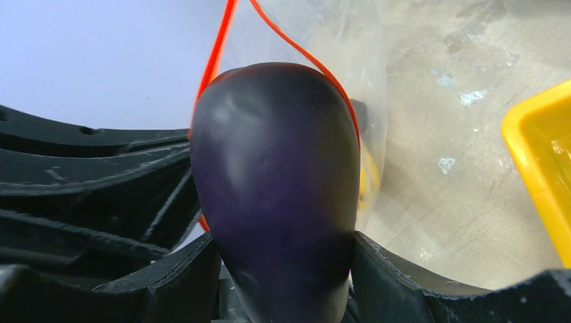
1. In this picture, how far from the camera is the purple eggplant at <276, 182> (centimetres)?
10.0 cm.
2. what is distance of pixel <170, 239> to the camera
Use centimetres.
16.3 cm.
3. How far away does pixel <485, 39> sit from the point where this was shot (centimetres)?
28.6 cm.
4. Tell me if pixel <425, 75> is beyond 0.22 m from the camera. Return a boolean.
True
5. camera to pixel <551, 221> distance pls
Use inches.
7.0 in.
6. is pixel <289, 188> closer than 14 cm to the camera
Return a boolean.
True
